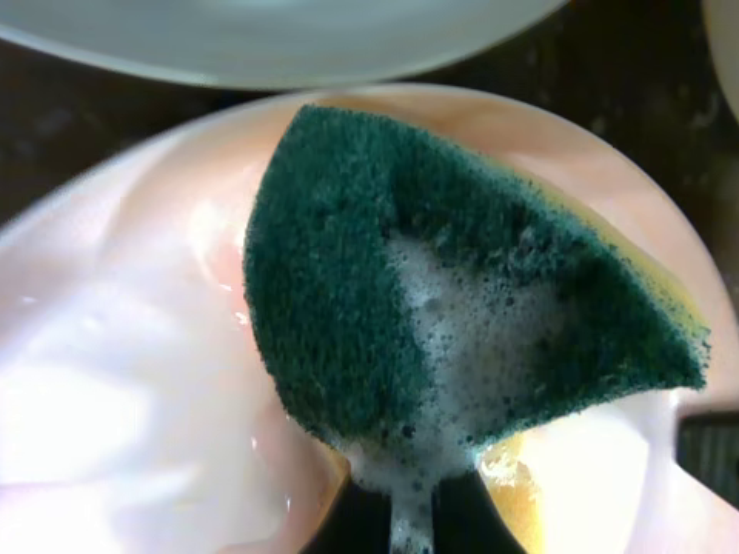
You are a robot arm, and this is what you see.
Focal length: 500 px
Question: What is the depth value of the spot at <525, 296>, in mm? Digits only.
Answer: 73

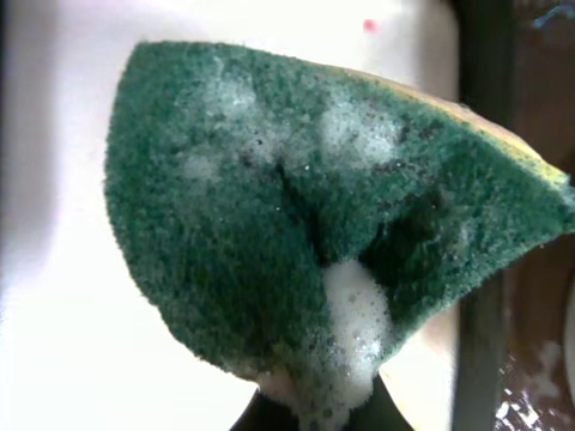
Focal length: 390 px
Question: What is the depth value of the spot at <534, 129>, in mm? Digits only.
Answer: 168

